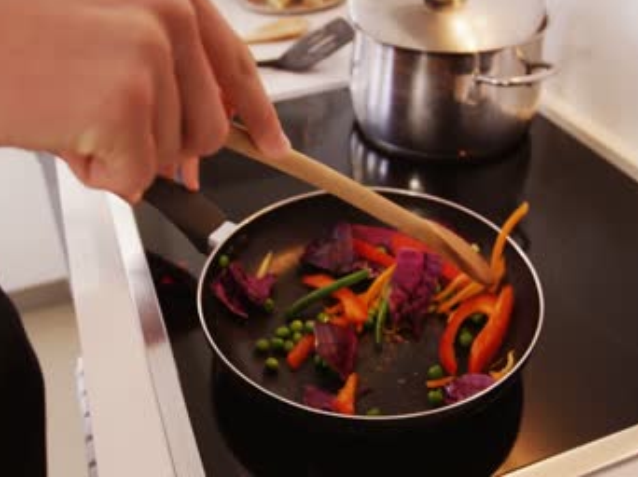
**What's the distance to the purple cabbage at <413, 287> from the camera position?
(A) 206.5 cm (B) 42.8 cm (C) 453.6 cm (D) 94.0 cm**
D

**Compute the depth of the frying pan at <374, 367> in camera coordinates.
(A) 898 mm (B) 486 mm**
A

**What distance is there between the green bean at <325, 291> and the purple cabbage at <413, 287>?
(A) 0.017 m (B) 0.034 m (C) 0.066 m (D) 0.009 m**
C

